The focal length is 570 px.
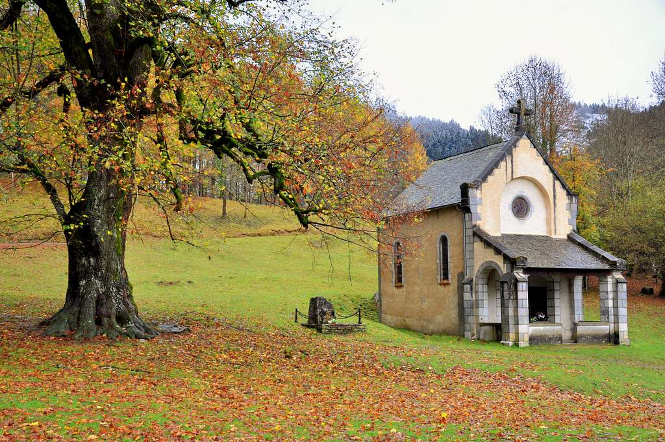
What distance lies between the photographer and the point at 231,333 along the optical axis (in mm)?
18734

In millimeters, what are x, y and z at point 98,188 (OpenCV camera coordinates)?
(-6369, -892, 15398)

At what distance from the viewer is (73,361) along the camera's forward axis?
41.3 feet

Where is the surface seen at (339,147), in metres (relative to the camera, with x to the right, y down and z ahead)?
(0.18, -1.75, 13.47)

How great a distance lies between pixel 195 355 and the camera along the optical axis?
14.5 meters

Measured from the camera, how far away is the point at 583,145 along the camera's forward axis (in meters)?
47.0

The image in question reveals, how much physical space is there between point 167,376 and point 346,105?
26.5ft

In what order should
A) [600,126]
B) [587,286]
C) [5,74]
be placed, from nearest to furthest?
[5,74]
[587,286]
[600,126]

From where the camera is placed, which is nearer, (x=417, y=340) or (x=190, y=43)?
(x=190, y=43)

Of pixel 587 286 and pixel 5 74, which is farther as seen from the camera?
pixel 587 286

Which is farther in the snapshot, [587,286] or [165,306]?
[587,286]

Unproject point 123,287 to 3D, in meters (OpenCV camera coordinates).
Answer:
(-5.90, 1.88, 15.95)

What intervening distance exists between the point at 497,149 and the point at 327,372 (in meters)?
16.5

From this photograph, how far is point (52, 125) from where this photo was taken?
13.5 metres

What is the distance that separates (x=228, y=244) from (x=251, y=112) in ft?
115

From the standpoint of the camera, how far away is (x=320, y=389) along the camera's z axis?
1243 centimetres

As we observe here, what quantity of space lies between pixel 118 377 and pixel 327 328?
11097 millimetres

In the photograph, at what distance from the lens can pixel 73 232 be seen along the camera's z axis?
15.2 meters

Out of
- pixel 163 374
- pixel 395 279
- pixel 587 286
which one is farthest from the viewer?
pixel 587 286

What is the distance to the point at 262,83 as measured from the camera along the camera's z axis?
13203 mm

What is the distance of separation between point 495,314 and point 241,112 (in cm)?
1620

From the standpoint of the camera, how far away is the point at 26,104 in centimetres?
1418

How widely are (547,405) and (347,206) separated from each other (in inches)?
253
